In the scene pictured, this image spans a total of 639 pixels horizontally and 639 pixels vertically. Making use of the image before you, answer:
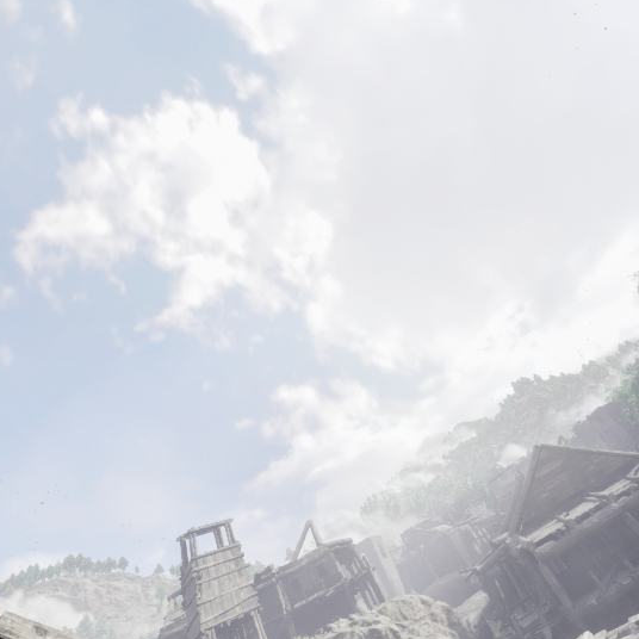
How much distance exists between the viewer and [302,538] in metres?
37.7

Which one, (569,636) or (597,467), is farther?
(597,467)

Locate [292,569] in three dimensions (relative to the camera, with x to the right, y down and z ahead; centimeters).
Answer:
(-231, 2081, 3324)

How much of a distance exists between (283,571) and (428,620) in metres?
14.1

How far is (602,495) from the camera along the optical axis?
19.3 meters

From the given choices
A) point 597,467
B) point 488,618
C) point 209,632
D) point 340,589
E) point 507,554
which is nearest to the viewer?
point 597,467

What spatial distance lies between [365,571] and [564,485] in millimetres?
17819

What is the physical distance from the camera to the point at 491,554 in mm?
24674

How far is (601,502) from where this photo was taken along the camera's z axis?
62.3 ft

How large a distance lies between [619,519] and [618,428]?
1809 inches

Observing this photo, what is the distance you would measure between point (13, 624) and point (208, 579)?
24309 millimetres

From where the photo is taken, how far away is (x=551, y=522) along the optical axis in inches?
788

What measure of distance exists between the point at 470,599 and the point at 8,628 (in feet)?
160

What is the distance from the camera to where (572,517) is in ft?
62.9

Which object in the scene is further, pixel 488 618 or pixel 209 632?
pixel 488 618

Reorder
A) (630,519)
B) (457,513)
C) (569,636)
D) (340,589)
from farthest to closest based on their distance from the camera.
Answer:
(457,513)
(340,589)
(569,636)
(630,519)

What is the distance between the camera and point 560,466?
22.2m

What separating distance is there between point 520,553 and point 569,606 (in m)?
3.48

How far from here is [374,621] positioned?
2135cm

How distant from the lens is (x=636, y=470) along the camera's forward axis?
810 inches

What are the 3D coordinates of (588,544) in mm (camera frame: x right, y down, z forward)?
(13398, 11128, 19920)

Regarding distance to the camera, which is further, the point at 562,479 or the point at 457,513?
the point at 457,513

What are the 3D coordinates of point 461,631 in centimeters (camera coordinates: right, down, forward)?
(837, 1829, 2373)
